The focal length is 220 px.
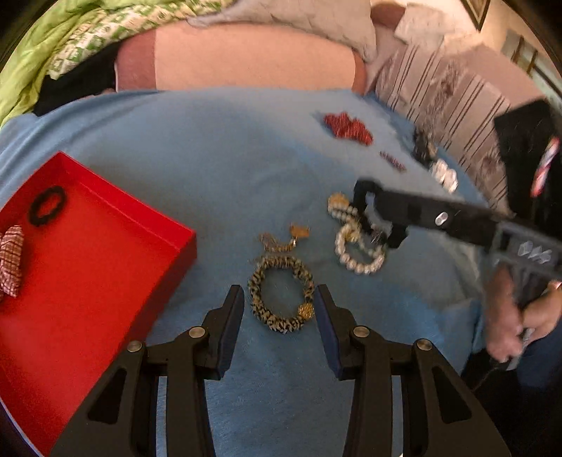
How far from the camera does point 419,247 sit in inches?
9.56

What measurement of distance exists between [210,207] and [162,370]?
0.536ft

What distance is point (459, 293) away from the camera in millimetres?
214

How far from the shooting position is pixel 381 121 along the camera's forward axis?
0.51 meters

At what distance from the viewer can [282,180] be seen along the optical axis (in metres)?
0.25

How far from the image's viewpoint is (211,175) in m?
0.23

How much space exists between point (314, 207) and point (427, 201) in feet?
0.49

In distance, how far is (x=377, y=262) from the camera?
0.20m

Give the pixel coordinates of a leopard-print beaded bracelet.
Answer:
(281, 294)

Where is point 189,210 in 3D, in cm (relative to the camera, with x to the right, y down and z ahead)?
(-8.6, -2.3, 19.4)

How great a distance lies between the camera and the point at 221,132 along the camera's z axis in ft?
0.93

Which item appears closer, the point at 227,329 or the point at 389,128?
the point at 227,329

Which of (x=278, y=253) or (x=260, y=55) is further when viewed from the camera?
(x=260, y=55)

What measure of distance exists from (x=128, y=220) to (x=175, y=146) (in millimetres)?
128

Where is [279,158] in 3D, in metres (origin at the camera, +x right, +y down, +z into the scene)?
(0.000, -0.103, 0.277)

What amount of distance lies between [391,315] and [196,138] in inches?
12.51

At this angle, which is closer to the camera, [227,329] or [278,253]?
[227,329]

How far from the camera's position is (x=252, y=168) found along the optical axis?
9.88 inches
